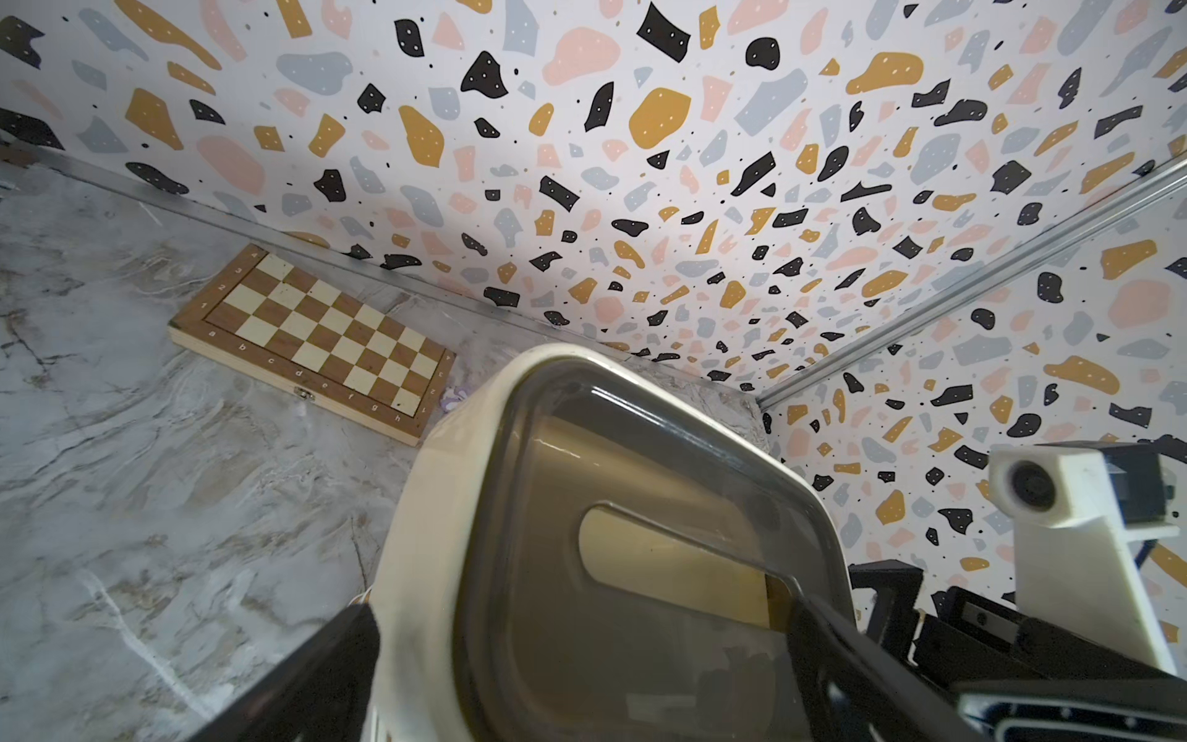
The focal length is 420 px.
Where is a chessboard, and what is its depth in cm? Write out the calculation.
Location: (269, 320)
Opposite edges: (290, 392), (336, 289)
Span in pixels = sqrt((336 - 290)^2 + (392 - 289)^2) = 113 px
Real span ≈ 12.3 cm
Depth = focal length * real span / span in pixels = 420 * 12.3 / 113 = 45.7 cm
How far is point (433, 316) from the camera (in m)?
0.571
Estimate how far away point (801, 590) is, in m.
0.166
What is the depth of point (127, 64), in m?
0.367
